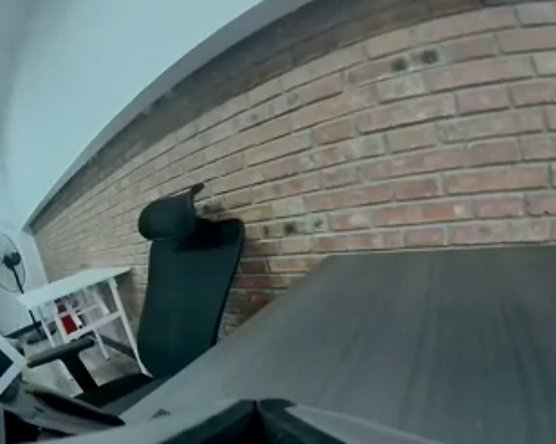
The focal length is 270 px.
At what distance from the camera does point <491, 280> appear?
A) 403 mm
B) 702 mm
Answer:
A
Find the depth of point <42, 138>.
A) 1627 mm
B) 3215 mm
Answer:
A
Where along the depth axis is point <307, 361>, counting from the camera?
A) 169 mm
B) 302 mm
Answer:
B
How far is point <181, 352> from where the picture was taken?
A) 414 mm
B) 221 mm
C) 773 mm
D) 1445 mm
Answer:
C
depth from camera for point <215, 358>
A) 159 mm
B) 1629 mm
C) 750 mm
D) 345 mm
Answer:
D
From the camera's point of view, is point <277, 329> more than 200 mm away?
A) Yes
B) No
Answer:
A
What depth would a depth sensor at the camera report for point <286, 222>?
A) 1874 mm
B) 856 mm
Answer:
B
